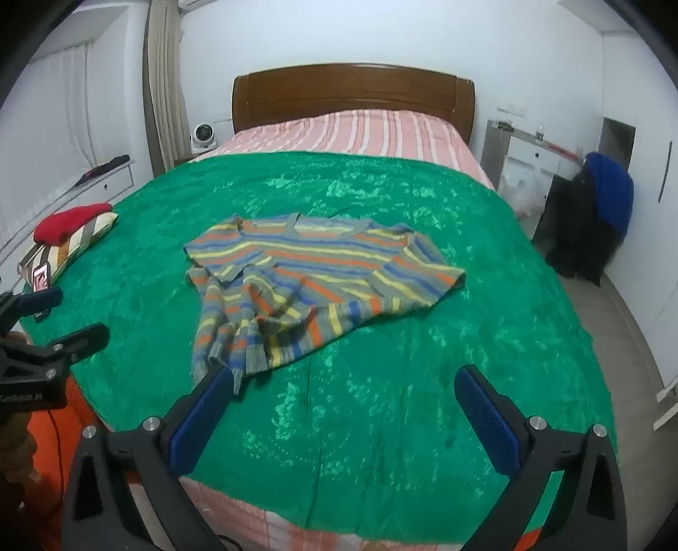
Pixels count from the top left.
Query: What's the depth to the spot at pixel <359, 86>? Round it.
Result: 148 cm.
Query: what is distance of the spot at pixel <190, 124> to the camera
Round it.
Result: 196 cm.
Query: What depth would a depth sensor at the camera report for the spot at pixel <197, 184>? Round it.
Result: 89 cm.
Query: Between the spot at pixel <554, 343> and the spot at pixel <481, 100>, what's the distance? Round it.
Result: 202 cm.
